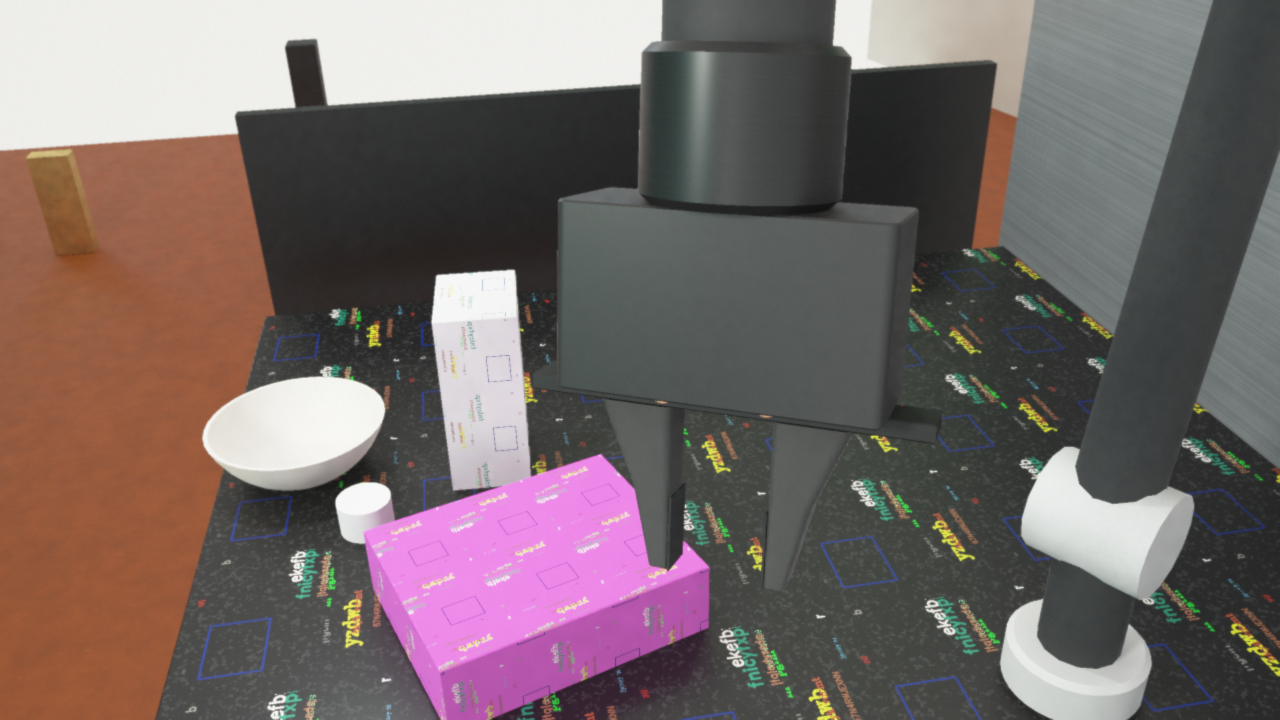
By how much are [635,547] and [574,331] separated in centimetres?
43.4

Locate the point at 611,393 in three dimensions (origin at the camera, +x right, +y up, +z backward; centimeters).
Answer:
(-0.9, -1.1, -34.4)

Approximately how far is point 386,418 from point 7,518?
6.302 ft

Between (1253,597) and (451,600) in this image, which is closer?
(451,600)

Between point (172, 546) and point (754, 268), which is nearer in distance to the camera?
point (754, 268)

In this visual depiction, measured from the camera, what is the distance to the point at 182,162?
4733 millimetres

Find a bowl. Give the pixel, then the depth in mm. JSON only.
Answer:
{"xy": [295, 432], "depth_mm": 982}

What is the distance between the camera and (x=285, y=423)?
0.982m

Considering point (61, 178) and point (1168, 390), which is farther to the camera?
point (61, 178)

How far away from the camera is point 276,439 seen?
38.29 inches

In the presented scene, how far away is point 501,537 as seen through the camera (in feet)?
2.515

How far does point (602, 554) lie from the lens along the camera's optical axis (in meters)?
0.748

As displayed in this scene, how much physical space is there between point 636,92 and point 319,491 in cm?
62.6

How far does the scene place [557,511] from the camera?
2.598 ft

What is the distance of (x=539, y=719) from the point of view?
27.22 inches

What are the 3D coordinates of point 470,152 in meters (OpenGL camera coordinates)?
(-0.201, 0.246, -1.283)

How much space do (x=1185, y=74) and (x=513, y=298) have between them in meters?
0.641

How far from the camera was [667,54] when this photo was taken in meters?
0.307
